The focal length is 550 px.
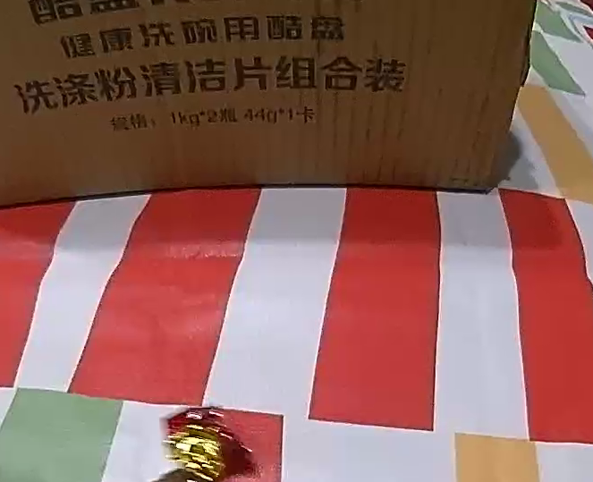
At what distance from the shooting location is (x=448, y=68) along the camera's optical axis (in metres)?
0.184

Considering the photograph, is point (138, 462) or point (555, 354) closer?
point (138, 462)

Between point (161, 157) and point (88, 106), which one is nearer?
point (88, 106)

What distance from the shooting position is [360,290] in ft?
0.611

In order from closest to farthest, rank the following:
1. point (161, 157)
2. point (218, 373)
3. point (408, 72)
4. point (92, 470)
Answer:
point (92, 470) → point (218, 373) → point (408, 72) → point (161, 157)

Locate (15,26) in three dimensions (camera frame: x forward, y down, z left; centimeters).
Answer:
(15.8, -7.7, 8.5)

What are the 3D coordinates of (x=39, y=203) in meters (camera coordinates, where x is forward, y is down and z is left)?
(0.219, -0.020, 0.107)

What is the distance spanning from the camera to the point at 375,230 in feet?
0.681

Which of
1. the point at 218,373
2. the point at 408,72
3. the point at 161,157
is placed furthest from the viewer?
the point at 161,157

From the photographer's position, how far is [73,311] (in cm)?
17.6

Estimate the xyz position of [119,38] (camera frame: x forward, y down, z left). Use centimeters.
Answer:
(16.8, -6.9, 5.3)

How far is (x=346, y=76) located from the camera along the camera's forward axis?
7.35 inches

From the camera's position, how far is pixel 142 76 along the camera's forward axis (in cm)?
18.0

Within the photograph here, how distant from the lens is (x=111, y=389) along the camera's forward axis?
15.5 cm

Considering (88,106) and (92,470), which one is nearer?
(92,470)

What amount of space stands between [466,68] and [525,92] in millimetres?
146

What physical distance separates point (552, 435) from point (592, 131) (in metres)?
0.202

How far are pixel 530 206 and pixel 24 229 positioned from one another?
21.2 centimetres

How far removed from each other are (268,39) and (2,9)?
0.086 meters

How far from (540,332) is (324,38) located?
11.9cm

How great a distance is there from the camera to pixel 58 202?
219 millimetres

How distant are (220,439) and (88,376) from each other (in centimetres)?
4.9

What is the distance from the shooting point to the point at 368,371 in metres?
0.163
